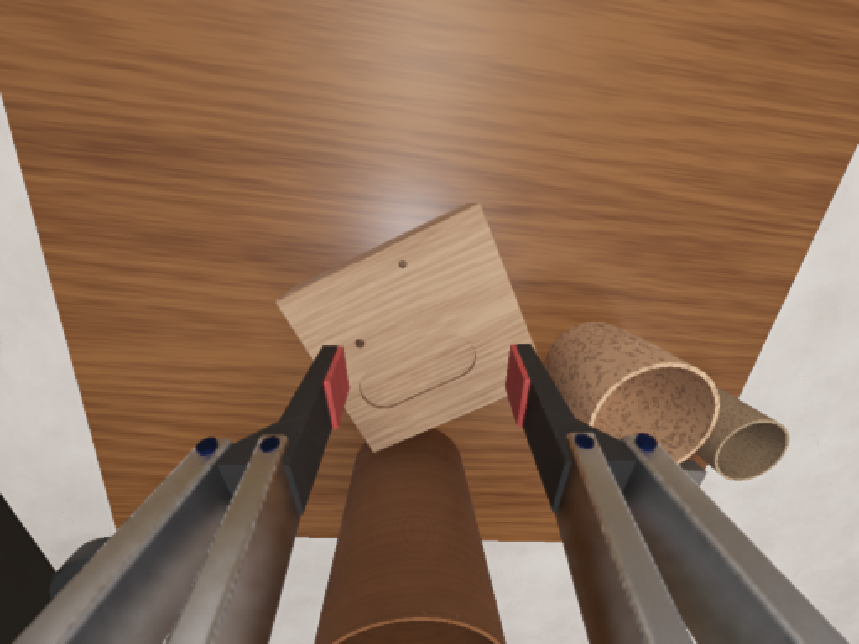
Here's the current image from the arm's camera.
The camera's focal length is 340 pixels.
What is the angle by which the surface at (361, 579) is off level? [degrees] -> 89
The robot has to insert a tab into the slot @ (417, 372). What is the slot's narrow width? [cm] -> 3
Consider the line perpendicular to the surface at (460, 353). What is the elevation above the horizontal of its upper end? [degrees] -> 90
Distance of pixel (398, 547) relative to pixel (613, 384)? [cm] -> 14
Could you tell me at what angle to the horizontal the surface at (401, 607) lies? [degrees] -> 89
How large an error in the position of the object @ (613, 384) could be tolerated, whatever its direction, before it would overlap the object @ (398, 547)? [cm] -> 8
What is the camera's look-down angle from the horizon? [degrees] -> 70
